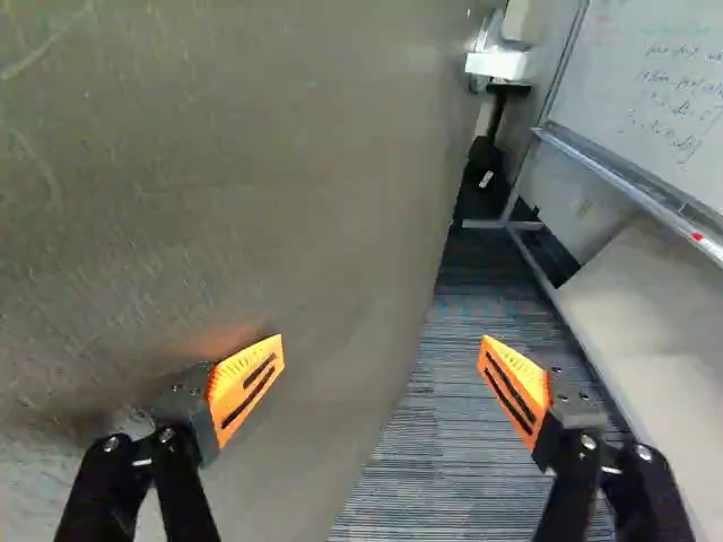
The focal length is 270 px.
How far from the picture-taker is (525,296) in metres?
1.441

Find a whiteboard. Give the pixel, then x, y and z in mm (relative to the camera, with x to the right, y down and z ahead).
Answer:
(665, 103), at (903, -547, 784)

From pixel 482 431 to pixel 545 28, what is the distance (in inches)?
104.28

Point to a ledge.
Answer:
[645,191]

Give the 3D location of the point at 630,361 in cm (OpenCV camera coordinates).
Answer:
(97.7, 30.4, 99.3)

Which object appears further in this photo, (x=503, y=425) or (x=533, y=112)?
(x=533, y=112)

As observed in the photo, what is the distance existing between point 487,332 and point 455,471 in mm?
613

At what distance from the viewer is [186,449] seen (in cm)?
10.0

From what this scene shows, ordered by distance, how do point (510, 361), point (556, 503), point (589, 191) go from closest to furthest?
point (556, 503) → point (510, 361) → point (589, 191)

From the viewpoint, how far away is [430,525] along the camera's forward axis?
0.762 metres

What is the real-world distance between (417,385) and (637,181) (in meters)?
1.043

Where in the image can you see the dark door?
[249,202]

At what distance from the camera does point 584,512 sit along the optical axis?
7.8 centimetres

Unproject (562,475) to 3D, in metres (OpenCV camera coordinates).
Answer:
(0.066, 0.068, 0.091)

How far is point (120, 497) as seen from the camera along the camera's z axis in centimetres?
9.3

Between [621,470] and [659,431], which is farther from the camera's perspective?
[659,431]

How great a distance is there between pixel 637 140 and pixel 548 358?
87.4 cm

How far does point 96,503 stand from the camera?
80mm

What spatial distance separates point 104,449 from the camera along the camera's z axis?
0.097 m

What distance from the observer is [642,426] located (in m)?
0.903
